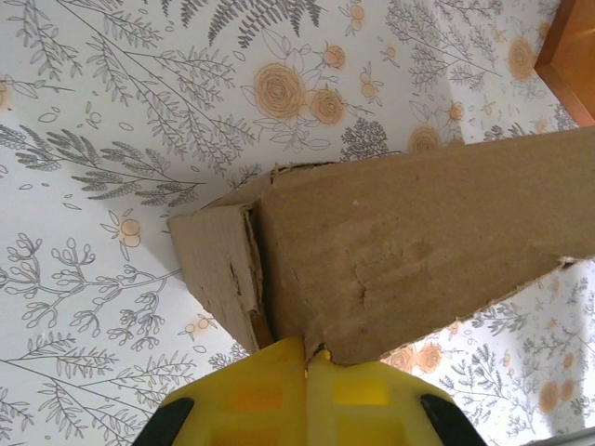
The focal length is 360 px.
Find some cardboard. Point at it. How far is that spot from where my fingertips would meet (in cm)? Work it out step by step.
Where the fingertips would meet: at (307, 356), depth ≈ 9.4 cm
Cardboard: at (358, 257), depth ≈ 9.8 cm
Ahead = object depth - fingertip depth = 9.8 - 9.4 = 0.4 cm
Right of the fingertips ≈ 1.4 cm
Down from the fingertips ≈ -2.5 cm
Straight-line distance = √(ahead² + right² + down²) = √(0.4² + 1.4² + (-2.5)²) = 2.9 cm
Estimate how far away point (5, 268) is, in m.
0.20
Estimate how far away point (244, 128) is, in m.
0.25
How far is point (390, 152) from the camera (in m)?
0.31
